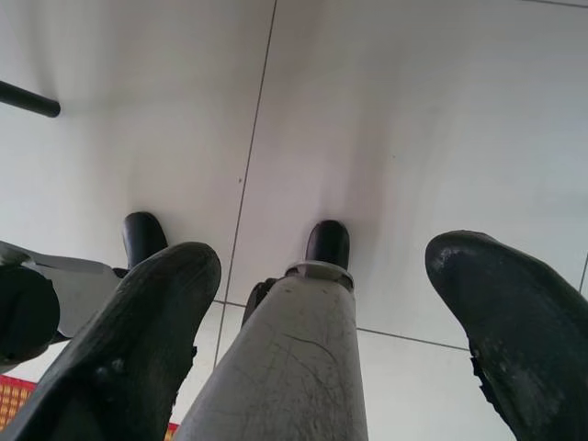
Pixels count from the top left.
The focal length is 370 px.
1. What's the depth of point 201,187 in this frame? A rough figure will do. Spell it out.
sixty-five centimetres
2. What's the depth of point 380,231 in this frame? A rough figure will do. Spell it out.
sixty-two centimetres
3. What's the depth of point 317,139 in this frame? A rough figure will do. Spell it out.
sixty-three centimetres
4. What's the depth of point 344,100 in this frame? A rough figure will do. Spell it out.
sixty-three centimetres
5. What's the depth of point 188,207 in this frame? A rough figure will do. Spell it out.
sixty-six centimetres
